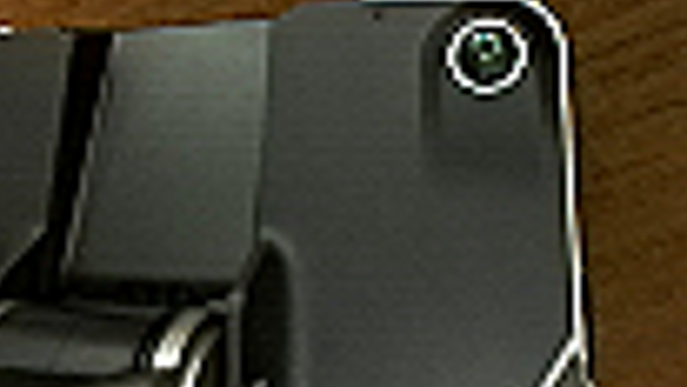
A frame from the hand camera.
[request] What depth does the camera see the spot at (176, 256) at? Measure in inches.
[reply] 19.2
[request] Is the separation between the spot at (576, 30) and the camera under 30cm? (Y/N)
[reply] N
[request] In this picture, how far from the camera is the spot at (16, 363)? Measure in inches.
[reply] 14.4
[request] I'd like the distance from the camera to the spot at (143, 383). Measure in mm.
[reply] 339
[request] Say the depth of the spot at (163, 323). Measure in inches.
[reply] 14.9
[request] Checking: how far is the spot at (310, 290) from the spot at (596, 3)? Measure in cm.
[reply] 45.6
